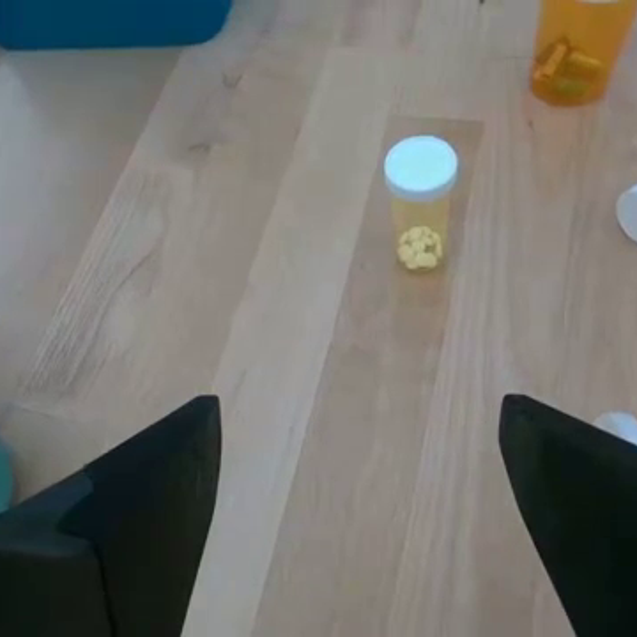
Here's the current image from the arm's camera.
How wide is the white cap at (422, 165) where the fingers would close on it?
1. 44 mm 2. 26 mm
2
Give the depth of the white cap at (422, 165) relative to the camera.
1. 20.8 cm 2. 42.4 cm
1
